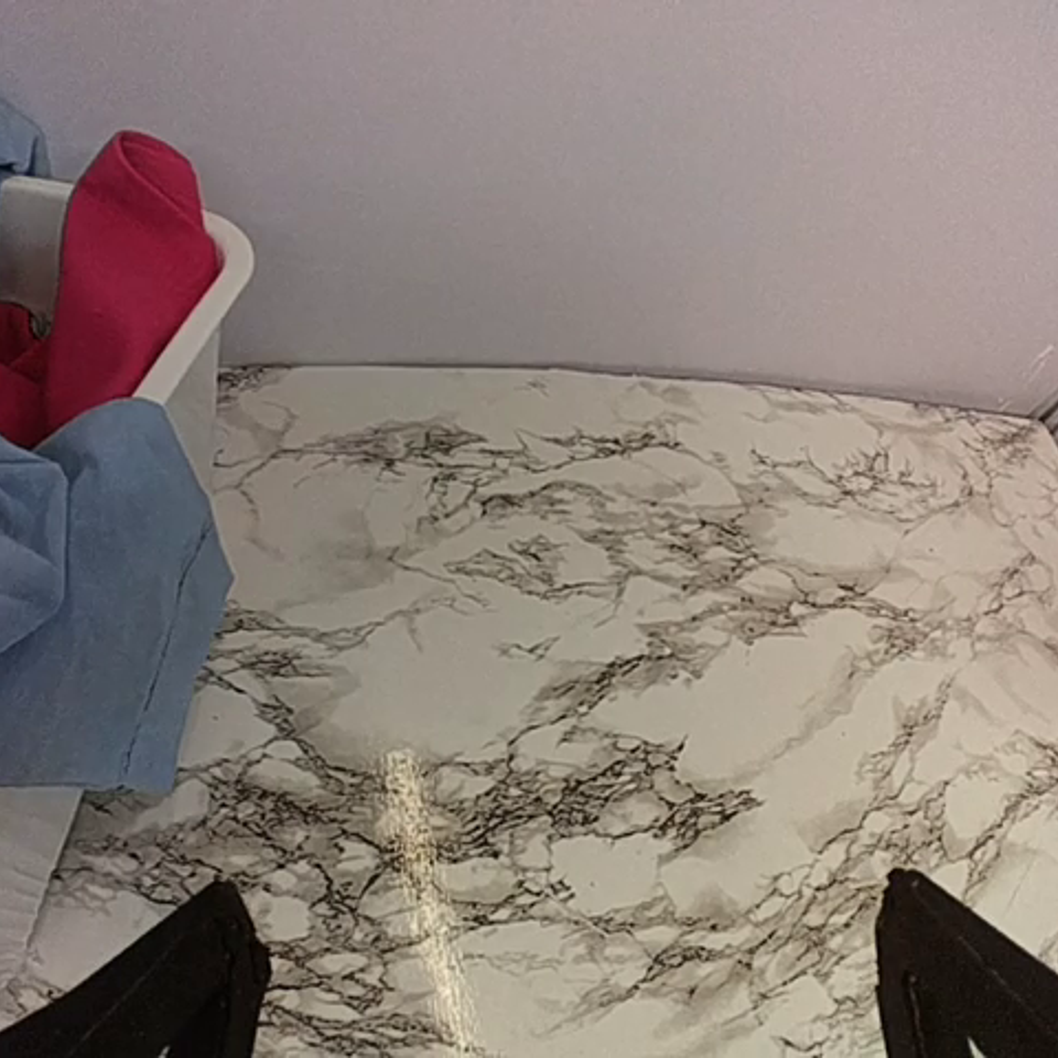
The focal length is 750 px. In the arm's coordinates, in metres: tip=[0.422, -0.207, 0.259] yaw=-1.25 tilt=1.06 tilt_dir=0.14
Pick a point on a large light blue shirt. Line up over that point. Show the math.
Large light blue shirt: at (27, 583)
Where the gripper would land: (402, 969)
Gap right in the picture ≈ -0.111 m
Gap up in the picture ≈ 0.064 m
Picture right, in the arm's axes = (cos(yaw), sin(yaw)) = (cos(-1.25), sin(-1.25)) = (0.315, -0.949)
Picture up, in the arm's axes = (-sin(yaw), cos(yaw)) = (0.949, 0.315)
Move = gap right * picture right + gap up * picture up = -0.111 * (0.315, -0.949) + 0.064 * (0.949, 0.315) = (0.026, 0.125) m
New position = tip + move = (0.422, -0.207) + (0.026, 0.125) = (0.448, -0.082) m
Length of the move = sqrt(0.026^2 + 0.125^2) = 0.128 m
Lined up already (within 0.02 m)? 0.128 >= 0.02, so no
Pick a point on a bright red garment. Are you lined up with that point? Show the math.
Bright red garment: at (133, 252)
Where the gripper would land: (402, 969)
Gap right in the picture ≈ -0.148 m
Gap up in the picture ≈ 0.223 m
Picture right, in the arm's axes = (cos(yaw), sin(yaw)) = (cos(-1.25), sin(-1.25)) = (0.315, -0.949)
Picture up, in the arm's axes = (-sin(yaw), cos(yaw)) = (0.949, 0.315)
Move = gap right * picture right + gap up * picture up = -0.148 * (0.315, -0.949) + 0.223 * (0.949, 0.315) = (0.165, 0.211) m
New position = tip + move = (0.422, -0.207) + (0.165, 0.211) = (0.587, 0.004) m
Length of the move = sqrt(0.165^2 + 0.211^2) = 0.268 m
Lined up (within 0.02 m)? 0.268 >= 0.02, so no
